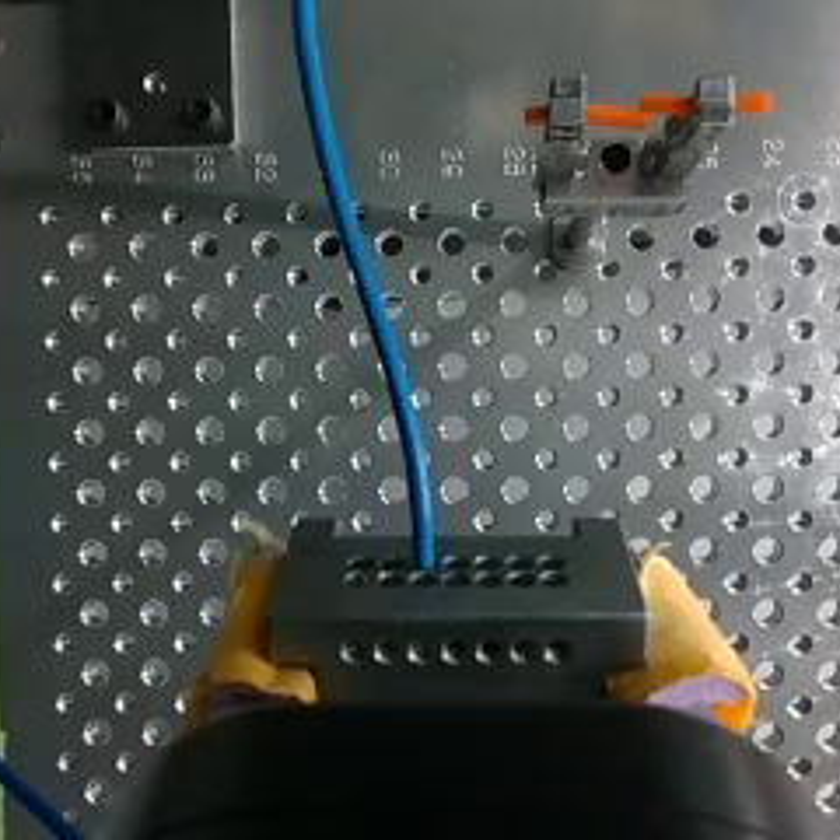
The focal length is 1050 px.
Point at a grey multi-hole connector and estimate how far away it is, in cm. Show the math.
Pixel: (509, 624)
Opposite edges: (270, 614), (641, 609)
Size in the image = √((641 − 270)² + (614 − 609)²) = 371 px
Actual size ≈ 4.0 cm
Distance = focal length × actual size / size in the image = 1050 × 4.0 / 371 = 11.3 cm
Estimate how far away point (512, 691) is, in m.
0.12
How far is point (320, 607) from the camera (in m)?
0.12
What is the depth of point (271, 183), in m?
0.34
